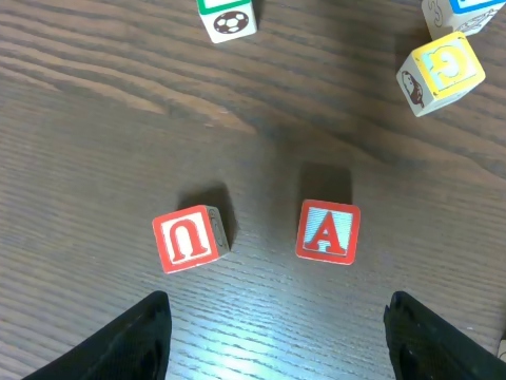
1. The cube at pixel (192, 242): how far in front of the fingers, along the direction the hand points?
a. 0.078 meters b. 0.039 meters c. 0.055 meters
a
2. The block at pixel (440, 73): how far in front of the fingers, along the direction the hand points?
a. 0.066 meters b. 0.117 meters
b
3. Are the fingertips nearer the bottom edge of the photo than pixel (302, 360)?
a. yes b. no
b
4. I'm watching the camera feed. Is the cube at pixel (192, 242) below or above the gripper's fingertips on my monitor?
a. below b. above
b
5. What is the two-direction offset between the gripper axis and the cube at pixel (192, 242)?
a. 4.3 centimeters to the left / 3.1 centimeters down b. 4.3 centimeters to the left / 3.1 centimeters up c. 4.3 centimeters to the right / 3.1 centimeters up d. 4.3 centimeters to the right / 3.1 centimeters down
a
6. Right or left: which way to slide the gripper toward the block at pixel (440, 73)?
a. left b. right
b
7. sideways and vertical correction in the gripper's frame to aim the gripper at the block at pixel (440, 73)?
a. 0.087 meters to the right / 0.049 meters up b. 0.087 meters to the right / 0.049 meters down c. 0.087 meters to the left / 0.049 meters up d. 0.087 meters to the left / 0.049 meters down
a
